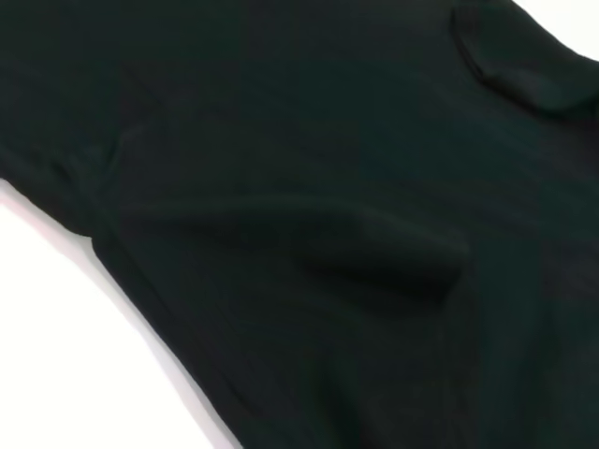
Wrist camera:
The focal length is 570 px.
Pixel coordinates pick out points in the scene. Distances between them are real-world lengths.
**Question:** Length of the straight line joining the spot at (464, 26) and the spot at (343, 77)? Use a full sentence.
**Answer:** From the spot at (464, 26) to the spot at (343, 77) it is 5.9 inches.

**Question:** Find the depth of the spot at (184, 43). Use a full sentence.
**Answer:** The camera is separated from the spot at (184, 43) by 15.0 inches.

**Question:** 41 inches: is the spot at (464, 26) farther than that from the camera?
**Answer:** No

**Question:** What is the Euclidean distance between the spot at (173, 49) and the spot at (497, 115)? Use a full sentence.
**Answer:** The distance separating the spot at (173, 49) and the spot at (497, 115) is roughly 9.7 inches.

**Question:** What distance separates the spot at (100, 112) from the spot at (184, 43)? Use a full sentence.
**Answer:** The spot at (100, 112) and the spot at (184, 43) are 3.3 inches apart.

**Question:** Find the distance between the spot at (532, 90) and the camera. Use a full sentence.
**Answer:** The spot at (532, 90) is at a depth of 18.2 inches.

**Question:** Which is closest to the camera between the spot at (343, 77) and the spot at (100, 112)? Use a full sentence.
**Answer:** Comparing the spot at (343, 77) and the spot at (100, 112), the smaller distance from the camera belongs to the spot at (100, 112).

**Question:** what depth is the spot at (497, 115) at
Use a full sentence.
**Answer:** Judging by eye, the spot at (497, 115) is 17.4 inches from the camera.

